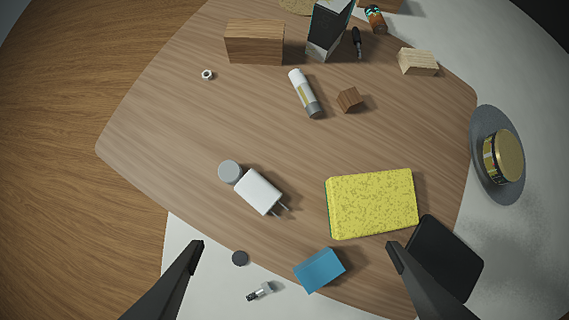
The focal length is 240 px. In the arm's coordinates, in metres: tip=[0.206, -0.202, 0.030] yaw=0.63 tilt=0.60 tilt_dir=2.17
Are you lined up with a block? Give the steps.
Block: at (318, 269)
Going straight down, the gripper lands at: (286, 233)
Error right in the image ≈ 0.031 m
Error up in the image ≈ -0.035 m
Image right, in the arm's axes = (cos(yaw), sin(yaw)) = (cos(0.63), sin(0.63)) = (0.808, 0.589)
Image up, in the arm's axes = (-sin(yaw), cos(yaw)) = (-0.589, 0.808)
Move = error right × image right + error up × image up = 0.031 × (0.808, 0.589) + (-0.035) × (-0.589, 0.808) = (0.046, -0.010) m
Target = tip + move = (0.206, -0.202) + (0.046, -0.010) = (0.252, -0.212) m
Length of the move = √(0.046² + (-0.010)²) = 0.047 m
Lined up (within 0.02 m)? 0.047 ≥ 0.02, so no
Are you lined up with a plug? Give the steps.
Plug: at (258, 192)
Going straight down, the gripper lands at: (286, 233)
Error right in the image ≈ -0.031 m
Error up in the image ≈ 0.042 m
Image right, in the arm's axes = (cos(yaw), sin(yaw)) = (cos(0.63), sin(0.63)) = (0.808, 0.589)
Image up, in the arm's axes = (-sin(yaw), cos(yaw)) = (-0.589, 0.808)
Move = error right × image right + error up × image up = -0.031 × (0.808, 0.589) + 0.042 × (-0.589, 0.808) = (-0.050, 0.016) m
Target = tip + move = (0.206, -0.202) + (-0.050, 0.016) = (0.156, -0.186) m
Length of the move = √((-0.050)² + 0.016²) = 0.052 m
Lined up (within 0.02 m)? 0.052 ≥ 0.02, so no
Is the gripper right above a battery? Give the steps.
Battery: at (305, 93)
Going straight down, the gripper lands at: (286, 233)
Error right in the image ≈ 0.019 m
Error up in the image ≈ 0.160 m
Image right, in the arm's axes = (cos(yaw), sin(yaw)) = (cos(0.63), sin(0.63)) = (0.808, 0.589)
Image up, in the arm's axes = (-sin(yaw), cos(yaw)) = (-0.589, 0.808)
Move = error right × image right + error up × image up = 0.019 × (0.808, 0.589) + 0.160 × (-0.589, 0.808) = (-0.079, 0.140) m
Target = tip + move = (0.206, -0.202) + (-0.079, 0.140) = (0.127, -0.062) m
Length of the move = √((-0.079)² + 0.140²) = 0.161 m
Lined up (within 0.02 m)? 0.161 ≥ 0.02, so no
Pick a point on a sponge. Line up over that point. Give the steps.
Sponge: at (371, 203)
Going straight down, the gripper lands at: (286, 233)
Error right in the image ≈ 0.087 m
Error up in the image ≈ 0.032 m
Image right, in the arm's axes = (cos(yaw), sin(yaw)) = (cos(0.63), sin(0.63)) = (0.808, 0.589)
Image up, in the arm's axes = (-sin(yaw), cos(yaw)) = (-0.589, 0.808)
Move = error right × image right + error up × image up = 0.087 × (0.808, 0.589) + 0.032 × (-0.589, 0.808) = (0.051, 0.077) m
Target = tip + move = (0.206, -0.202) + (0.051, 0.077) = (0.257, -0.125) m
Length of the move = √(0.051² + 0.077²) = 0.092 m
Lined up before the move (within 0.02 m)? 0.092 ≥ 0.02, so no
